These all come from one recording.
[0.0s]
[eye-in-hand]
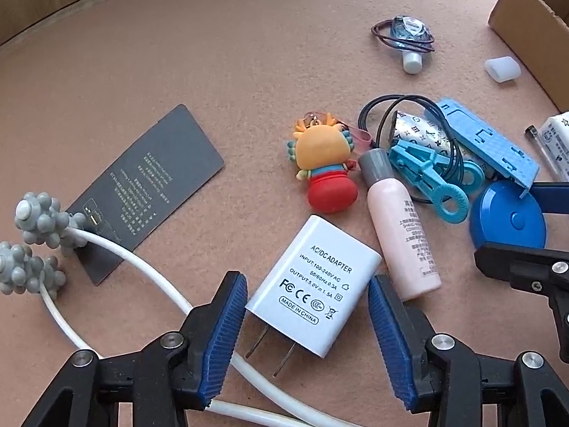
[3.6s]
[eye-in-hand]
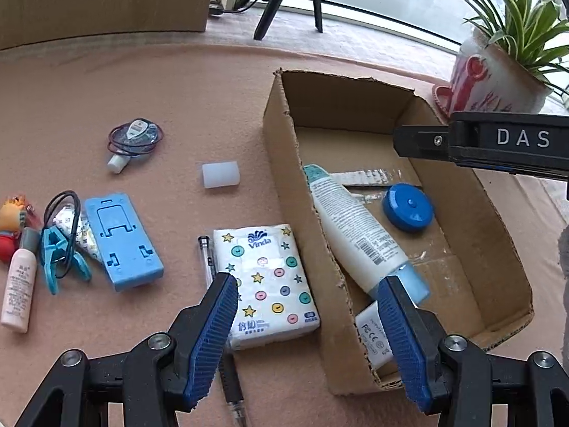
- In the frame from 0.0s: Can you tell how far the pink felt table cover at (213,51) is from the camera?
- 19.6 cm.
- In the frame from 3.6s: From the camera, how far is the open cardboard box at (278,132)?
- 25.1 cm.
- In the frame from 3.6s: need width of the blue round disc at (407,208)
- 5.1 cm.
